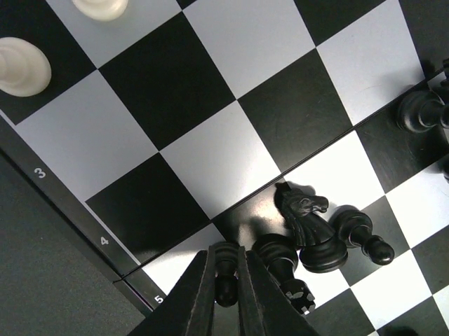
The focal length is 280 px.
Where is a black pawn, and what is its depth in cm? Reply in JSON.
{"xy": [353, 224], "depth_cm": 10.4}
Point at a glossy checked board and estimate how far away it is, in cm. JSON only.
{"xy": [179, 106], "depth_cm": 9.0}
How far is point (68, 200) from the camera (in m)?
0.09
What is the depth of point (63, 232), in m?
0.10
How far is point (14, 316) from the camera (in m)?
0.12
